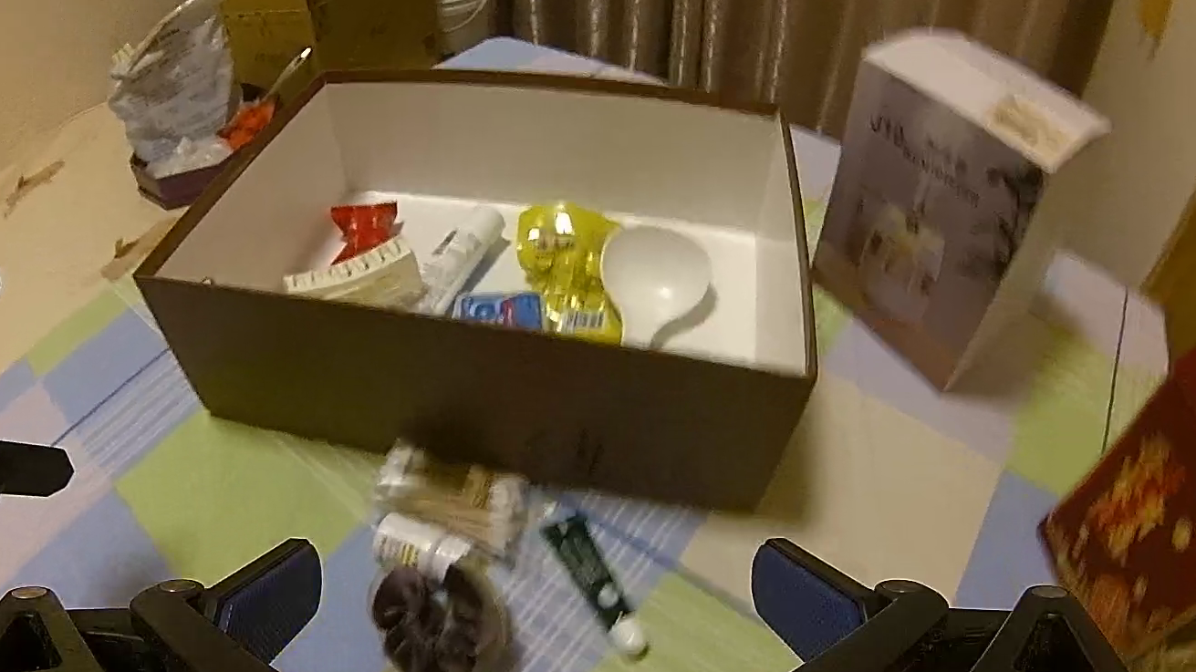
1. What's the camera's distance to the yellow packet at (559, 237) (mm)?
458 mm.
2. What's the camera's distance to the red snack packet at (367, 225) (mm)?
480 mm.
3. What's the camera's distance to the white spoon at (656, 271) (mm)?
445 mm.
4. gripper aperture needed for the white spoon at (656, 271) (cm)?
7.1 cm.
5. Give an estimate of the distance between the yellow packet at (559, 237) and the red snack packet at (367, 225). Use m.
0.142 m.
